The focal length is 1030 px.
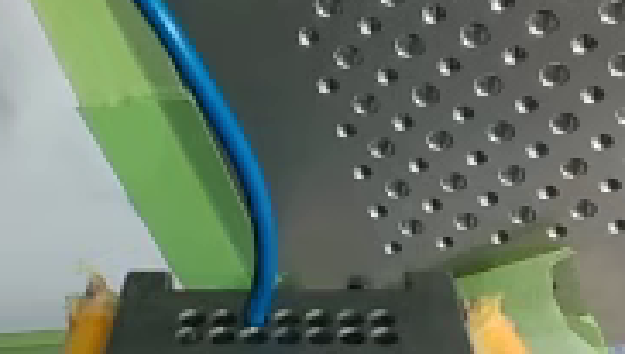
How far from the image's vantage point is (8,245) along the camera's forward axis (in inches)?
16.94

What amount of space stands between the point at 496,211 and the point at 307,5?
0.348ft

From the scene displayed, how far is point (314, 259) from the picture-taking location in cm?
40.2

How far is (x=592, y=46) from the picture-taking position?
31.6 centimetres

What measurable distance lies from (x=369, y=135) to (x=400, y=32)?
0.146 ft

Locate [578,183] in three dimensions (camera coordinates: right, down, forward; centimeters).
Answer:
(9.0, 0.2, 35.4)

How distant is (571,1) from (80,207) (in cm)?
20.4

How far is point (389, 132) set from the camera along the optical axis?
35.0cm

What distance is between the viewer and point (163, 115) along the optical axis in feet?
1.18

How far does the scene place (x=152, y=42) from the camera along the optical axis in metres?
0.34

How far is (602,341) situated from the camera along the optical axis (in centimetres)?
40.7

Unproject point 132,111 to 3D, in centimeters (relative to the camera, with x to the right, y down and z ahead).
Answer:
(-6.3, -2.3, 36.1)

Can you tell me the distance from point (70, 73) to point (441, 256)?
0.15 meters

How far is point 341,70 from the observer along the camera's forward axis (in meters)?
0.33

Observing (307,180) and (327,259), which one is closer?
(307,180)

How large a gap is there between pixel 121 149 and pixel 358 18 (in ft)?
0.36

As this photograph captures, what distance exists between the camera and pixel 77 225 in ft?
1.35

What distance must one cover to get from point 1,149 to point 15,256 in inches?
2.58

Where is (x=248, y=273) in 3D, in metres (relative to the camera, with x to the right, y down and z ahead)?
(-0.026, 0.039, 0.417)
